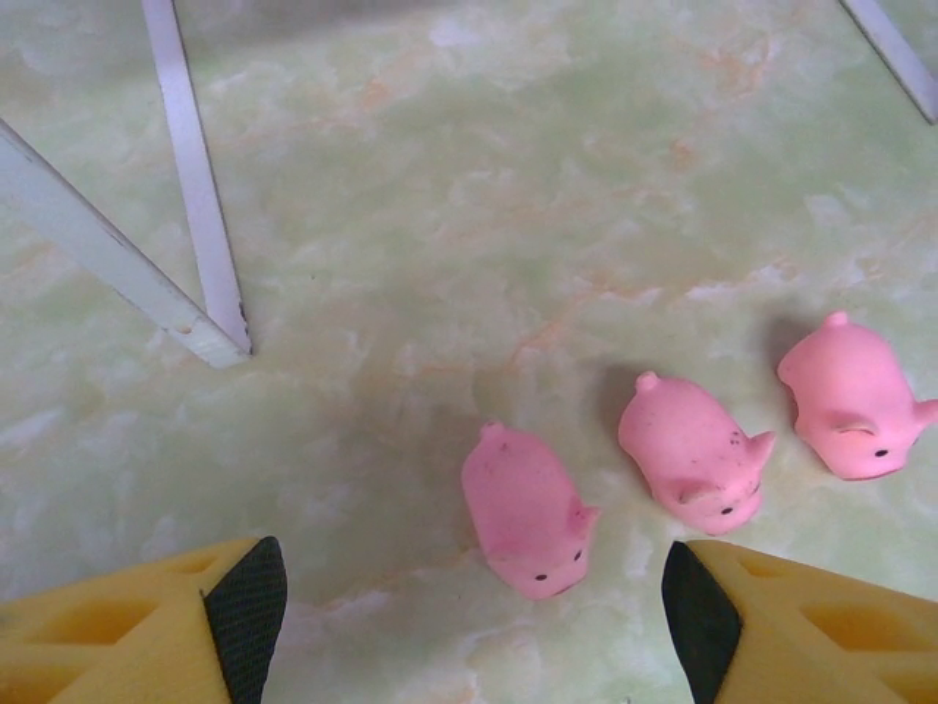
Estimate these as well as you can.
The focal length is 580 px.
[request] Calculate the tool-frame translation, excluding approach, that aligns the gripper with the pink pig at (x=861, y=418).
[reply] right 108 mm, down 22 mm
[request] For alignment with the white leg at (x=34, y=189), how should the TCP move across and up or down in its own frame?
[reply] left 79 mm, up 48 mm
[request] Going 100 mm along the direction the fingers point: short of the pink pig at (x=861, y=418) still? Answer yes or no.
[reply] no
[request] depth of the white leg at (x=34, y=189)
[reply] 102 mm
